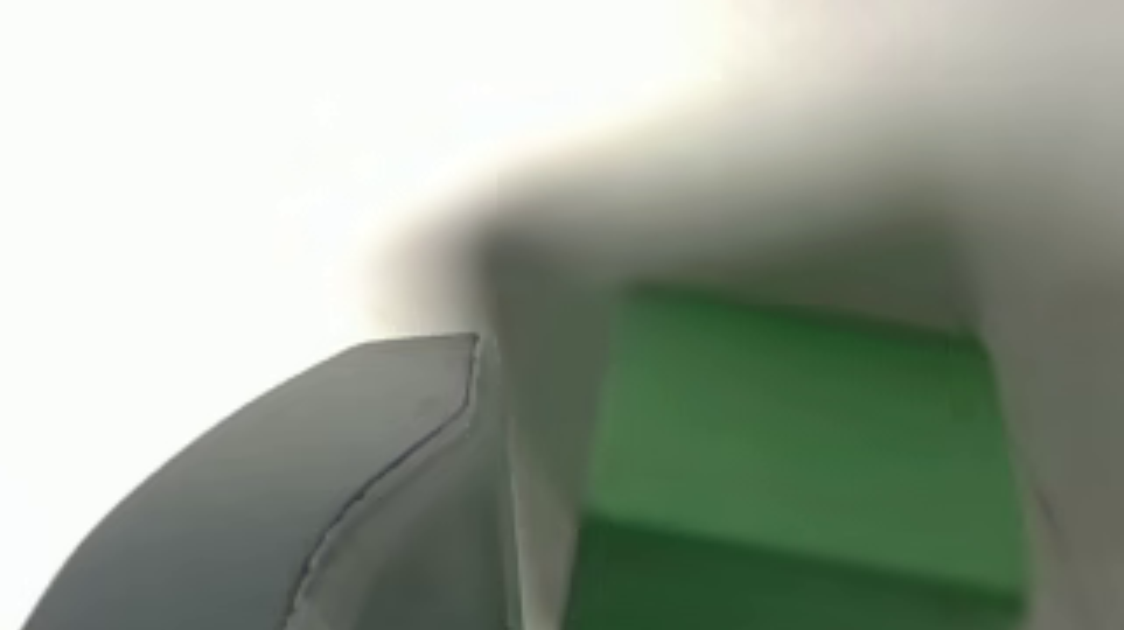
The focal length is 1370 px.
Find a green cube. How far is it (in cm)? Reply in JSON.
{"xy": [796, 603], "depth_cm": 11.7}
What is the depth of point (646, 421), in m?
0.128
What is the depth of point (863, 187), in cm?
13.7
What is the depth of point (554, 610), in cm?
18.4
